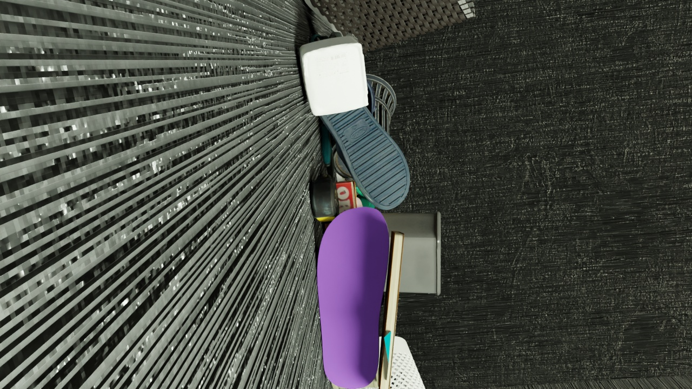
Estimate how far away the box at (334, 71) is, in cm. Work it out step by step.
Opposite edges: (329, 38), (342, 112)
Real size across the line of sight ≈ 12.5 cm
Size in pixels = √((342 - 329)² + (112 - 38)²) = 75 px
Focal length ≈ 500 px
Depth = focal length × real size / size in pixels = 500 × 12.5 / 75 = 83.3 cm
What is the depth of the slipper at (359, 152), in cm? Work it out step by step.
Opposite edges: (347, 111), (399, 204)
Real size across the line of sight ≈ 19.8 cm
Size in pixels = √((399 - 347)² + (204 - 111)²) = 107 px
Depth = focal length × real size / size in pixels = 500 × 19.8 / 107 = 92.5 cm
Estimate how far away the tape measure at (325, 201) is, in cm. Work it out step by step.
Opposite edges: (321, 176), (326, 222)
Real size across the line of sight ≈ 7.3 cm
Size in pixels = √((326 - 321)² + (222 - 176)²) = 46 px
Depth = focal length × real size / size in pixels = 500 × 7.3 / 46 = 79.3 cm
